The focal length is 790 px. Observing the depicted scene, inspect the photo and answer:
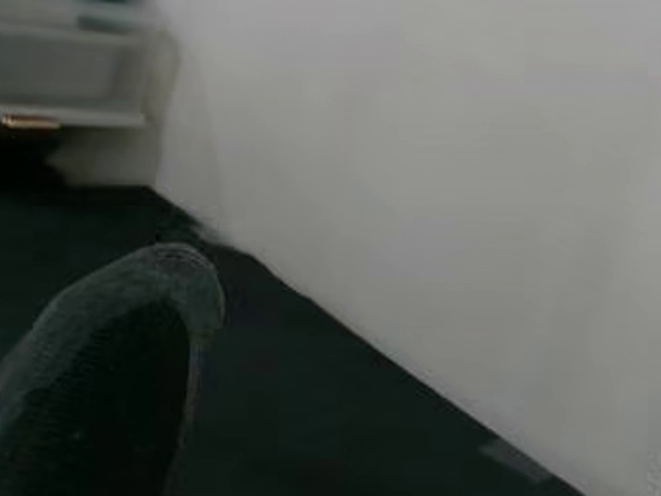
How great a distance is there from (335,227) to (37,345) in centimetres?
81.4

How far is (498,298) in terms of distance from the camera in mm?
759

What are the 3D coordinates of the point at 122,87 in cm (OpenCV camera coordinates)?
(-27.3, -21.3, 105.1)

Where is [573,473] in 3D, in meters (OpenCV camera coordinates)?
(0.222, 0.205, 0.715)

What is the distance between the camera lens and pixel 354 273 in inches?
34.54

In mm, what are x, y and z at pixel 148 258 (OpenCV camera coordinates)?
(-20, 1, 90)

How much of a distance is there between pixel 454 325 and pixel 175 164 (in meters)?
0.470

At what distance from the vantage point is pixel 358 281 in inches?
34.43

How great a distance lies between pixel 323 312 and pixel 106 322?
30.55 inches

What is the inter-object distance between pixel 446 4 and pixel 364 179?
8.19 inches

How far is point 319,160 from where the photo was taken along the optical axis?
88.9 cm

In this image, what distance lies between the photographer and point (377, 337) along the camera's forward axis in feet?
2.834

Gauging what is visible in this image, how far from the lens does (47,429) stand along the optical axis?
6.8 cm

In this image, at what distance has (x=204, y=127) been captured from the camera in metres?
1.020

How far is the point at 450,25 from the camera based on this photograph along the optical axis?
75.3cm

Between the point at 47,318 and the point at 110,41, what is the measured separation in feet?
3.279

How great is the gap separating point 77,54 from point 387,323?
51.3 centimetres

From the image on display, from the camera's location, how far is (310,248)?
918 millimetres
